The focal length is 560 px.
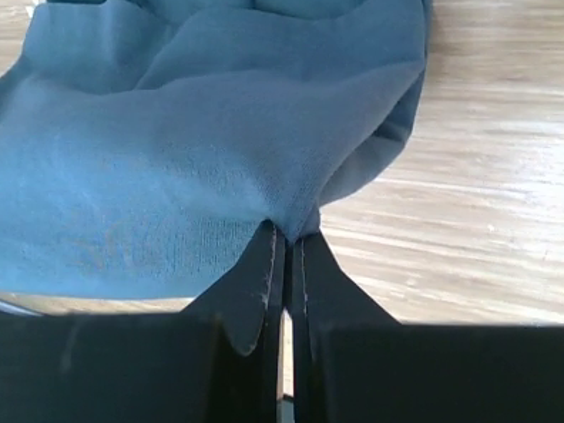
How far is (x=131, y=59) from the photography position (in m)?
0.293

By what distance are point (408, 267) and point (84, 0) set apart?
24.3 cm

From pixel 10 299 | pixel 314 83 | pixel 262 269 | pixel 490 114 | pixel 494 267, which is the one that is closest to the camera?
pixel 262 269

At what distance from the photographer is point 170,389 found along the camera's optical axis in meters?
0.034

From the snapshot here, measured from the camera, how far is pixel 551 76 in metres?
0.229

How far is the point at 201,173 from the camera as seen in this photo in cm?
15.1

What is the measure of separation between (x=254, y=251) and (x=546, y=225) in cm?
18.8

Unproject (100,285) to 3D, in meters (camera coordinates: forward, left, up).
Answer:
(0.189, 0.060, -0.024)

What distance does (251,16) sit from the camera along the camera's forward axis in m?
0.266

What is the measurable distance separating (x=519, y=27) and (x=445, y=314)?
6.01 inches

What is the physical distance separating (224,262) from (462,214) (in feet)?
0.519

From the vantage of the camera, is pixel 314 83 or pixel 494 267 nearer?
pixel 314 83

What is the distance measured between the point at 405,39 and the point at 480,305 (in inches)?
5.71

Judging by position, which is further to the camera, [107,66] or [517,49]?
[107,66]

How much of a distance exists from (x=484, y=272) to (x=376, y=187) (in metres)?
0.069

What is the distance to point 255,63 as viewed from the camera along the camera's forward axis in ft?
0.831

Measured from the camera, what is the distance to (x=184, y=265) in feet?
0.546

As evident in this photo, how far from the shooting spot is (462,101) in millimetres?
253

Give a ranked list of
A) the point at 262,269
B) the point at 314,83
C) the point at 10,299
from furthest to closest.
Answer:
the point at 10,299
the point at 314,83
the point at 262,269

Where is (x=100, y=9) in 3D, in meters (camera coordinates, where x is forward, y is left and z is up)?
(0.303, 0.100, 0.112)

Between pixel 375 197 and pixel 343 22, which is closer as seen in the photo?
pixel 343 22

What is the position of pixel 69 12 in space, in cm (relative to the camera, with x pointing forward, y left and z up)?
(31.5, 12.2, 11.4)

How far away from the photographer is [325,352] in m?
0.040
